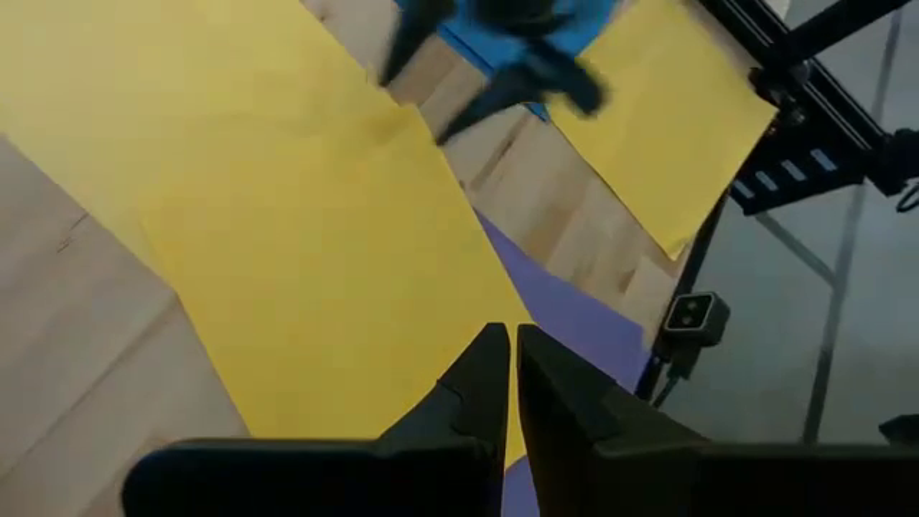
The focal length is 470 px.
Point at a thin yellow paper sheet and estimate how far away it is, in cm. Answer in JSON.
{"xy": [336, 275], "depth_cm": 35.6}
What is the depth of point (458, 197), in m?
0.41
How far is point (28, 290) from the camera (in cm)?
28.3
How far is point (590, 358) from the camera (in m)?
0.43
